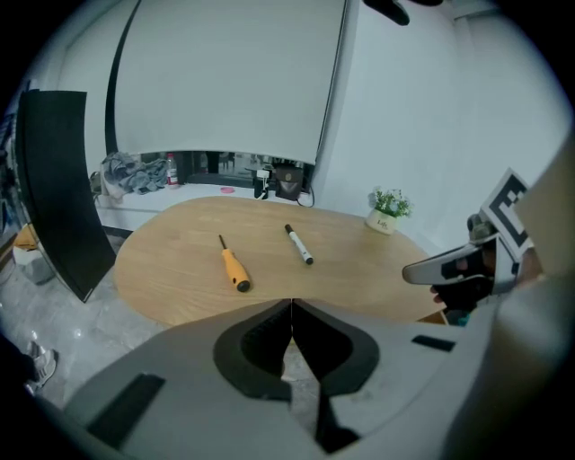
Quick one: depth of the spot at pixel (393, 120)?

48.6 cm

Determine the distance from the spot at pixel (335, 271) to the spot at pixel (180, 209).

49.4 cm

Please report the distance between the lens and the spot at pixel (208, 287).

18.7 cm

How far off is the spot at pixel (335, 271) from whoever took this picture?

27.0 cm

What's the camera's distance to the spot at pixel (338, 113)?

52.1 cm

is the spot at pixel (238, 287) further away than 10 cm from cam

yep

